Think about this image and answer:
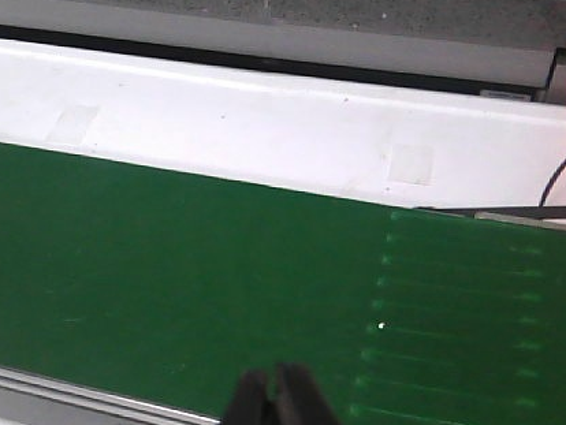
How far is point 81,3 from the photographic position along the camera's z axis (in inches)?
23.12

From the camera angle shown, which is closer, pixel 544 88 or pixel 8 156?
pixel 8 156

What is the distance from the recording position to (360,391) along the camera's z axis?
1.017 ft

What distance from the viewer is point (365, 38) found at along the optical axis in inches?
21.37

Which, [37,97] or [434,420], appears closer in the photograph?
[434,420]

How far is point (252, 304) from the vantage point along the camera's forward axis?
345 millimetres

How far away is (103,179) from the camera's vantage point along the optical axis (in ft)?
1.342

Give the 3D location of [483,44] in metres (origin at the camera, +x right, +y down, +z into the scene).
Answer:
(0.148, -0.124, 0.511)

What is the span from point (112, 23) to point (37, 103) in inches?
3.83

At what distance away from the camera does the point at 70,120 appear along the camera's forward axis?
0.557 meters

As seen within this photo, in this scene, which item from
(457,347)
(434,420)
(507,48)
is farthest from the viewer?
(507,48)

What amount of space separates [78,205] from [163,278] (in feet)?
0.260

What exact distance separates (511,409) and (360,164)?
0.243m

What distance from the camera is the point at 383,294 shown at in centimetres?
34.4

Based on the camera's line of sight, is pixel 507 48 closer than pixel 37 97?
Yes

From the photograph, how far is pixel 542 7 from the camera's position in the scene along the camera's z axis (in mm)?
475

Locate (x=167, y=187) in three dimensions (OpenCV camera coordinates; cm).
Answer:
(-6.9, -1.5, 40.1)

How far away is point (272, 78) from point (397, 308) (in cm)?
29.8

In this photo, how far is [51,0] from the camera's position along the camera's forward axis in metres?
0.593

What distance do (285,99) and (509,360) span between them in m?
0.311

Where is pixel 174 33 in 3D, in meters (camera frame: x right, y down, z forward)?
(-0.094, -0.155, 0.589)

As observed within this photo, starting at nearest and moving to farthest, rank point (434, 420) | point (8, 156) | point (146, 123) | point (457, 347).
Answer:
point (434, 420) < point (457, 347) < point (8, 156) < point (146, 123)

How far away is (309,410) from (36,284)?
0.299 meters
